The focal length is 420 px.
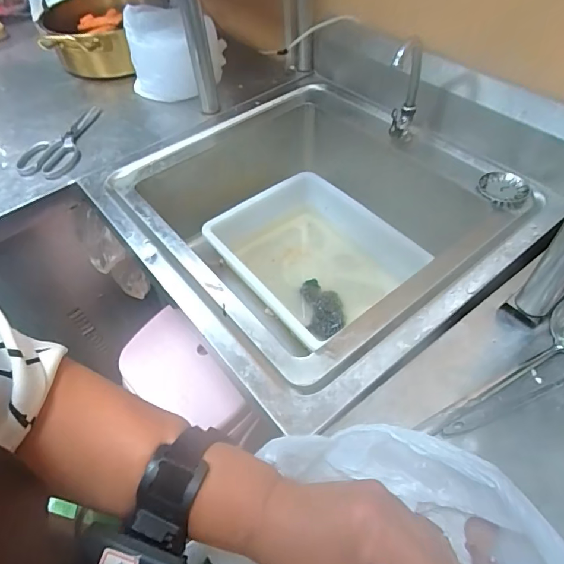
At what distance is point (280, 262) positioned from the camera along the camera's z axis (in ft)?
2.77

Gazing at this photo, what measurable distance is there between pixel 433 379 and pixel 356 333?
4.08 inches

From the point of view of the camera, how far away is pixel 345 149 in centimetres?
88.1

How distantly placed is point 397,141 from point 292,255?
293mm

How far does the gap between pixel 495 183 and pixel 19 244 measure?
91.1cm

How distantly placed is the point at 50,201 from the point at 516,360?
81.7 cm

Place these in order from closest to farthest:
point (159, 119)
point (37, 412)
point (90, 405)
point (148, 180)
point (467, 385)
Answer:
1. point (37, 412)
2. point (90, 405)
3. point (467, 385)
4. point (148, 180)
5. point (159, 119)

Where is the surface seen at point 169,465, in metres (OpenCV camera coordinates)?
(-0.072, 0.118, 0.270)

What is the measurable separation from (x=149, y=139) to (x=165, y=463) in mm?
697

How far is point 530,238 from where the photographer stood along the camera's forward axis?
591 mm

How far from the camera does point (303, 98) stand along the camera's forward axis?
0.87 meters

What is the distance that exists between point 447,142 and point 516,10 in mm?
742

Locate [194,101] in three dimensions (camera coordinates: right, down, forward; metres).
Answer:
(-0.186, -0.384, 0.895)

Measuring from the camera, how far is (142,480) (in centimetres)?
27.0

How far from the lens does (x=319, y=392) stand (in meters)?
0.47

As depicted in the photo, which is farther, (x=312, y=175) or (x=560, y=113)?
(x=312, y=175)

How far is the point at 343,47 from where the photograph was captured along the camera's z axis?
854 millimetres

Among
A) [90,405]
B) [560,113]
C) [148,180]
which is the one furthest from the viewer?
[148,180]

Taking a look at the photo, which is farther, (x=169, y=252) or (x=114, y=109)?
(x=114, y=109)

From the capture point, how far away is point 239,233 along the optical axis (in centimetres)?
88.0

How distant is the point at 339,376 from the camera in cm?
48.3

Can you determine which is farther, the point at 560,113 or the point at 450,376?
the point at 560,113

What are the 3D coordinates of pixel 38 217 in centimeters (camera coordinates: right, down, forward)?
(-47.9, -12.7, 82.6)
